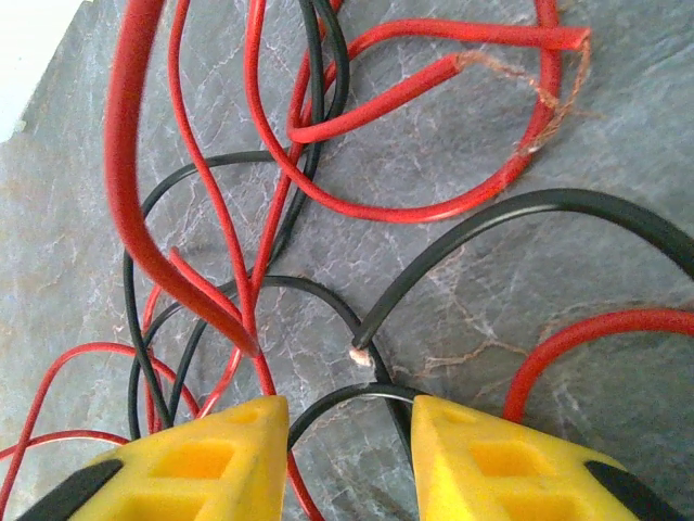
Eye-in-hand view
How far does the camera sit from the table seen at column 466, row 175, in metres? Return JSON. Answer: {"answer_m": 0.087}
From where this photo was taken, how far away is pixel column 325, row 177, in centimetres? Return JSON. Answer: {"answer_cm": 11.3}
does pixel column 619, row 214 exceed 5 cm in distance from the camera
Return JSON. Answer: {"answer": true}
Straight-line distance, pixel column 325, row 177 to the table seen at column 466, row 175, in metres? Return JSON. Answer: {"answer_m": 0.040}
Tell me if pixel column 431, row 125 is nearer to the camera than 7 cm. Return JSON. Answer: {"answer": false}
